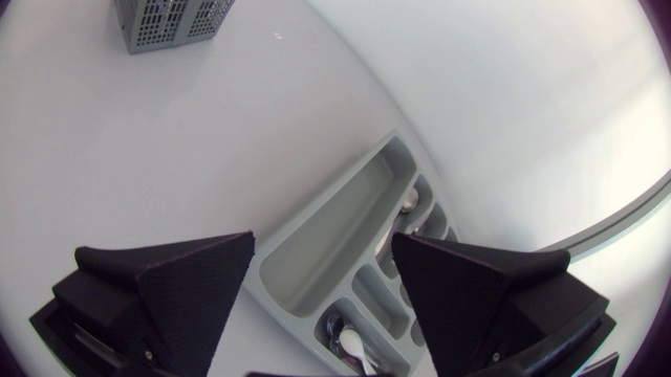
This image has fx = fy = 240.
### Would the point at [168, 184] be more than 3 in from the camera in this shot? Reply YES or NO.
YES.

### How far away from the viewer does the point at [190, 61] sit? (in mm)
~253 mm.

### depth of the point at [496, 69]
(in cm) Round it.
~45 cm.

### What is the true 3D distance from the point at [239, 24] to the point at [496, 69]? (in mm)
~605 mm.

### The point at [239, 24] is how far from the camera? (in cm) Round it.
~35 cm.

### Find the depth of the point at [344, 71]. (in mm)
~510 mm.

